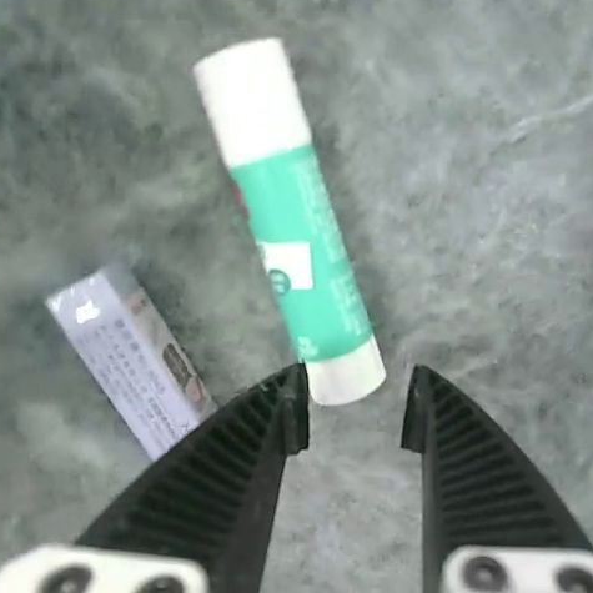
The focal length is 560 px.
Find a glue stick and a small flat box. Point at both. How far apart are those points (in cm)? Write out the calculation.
Glue stick: pixel (298, 232), depth ≈ 12.7 cm
Small flat box: pixel (136, 356), depth ≈ 13.2 cm
Gap across the image ≈ 4.8 cm
Depth gap = 13.2 - 12.7 = 0.5 cm
Total distance = √(gap across the image² + depth gap²) = √(4.8² + 0.5²) = 4.8 cm
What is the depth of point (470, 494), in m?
0.091
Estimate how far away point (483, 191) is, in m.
0.145
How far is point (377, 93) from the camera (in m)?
0.136
